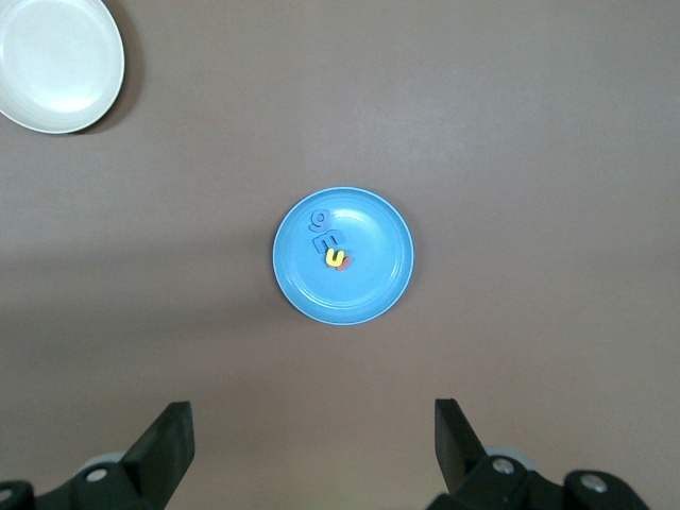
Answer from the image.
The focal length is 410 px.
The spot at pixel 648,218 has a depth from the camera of 23.4 inches.
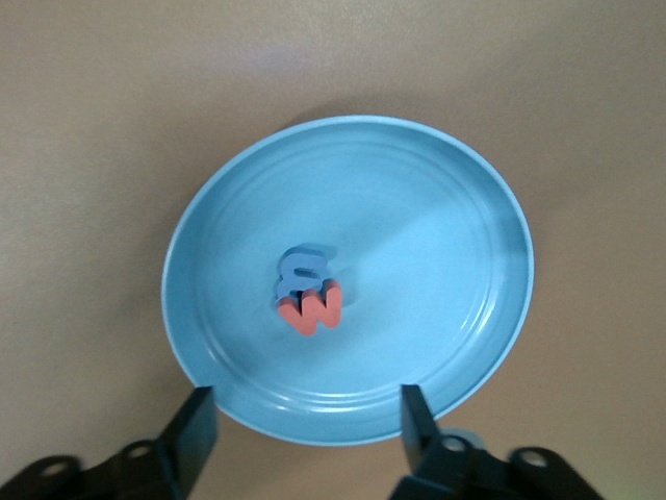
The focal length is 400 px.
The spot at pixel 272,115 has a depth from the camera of 7.7 inches.
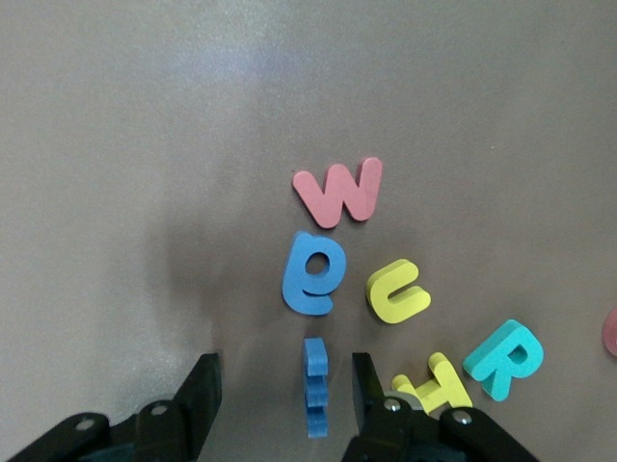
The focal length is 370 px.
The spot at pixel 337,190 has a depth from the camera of 5.8 inches.
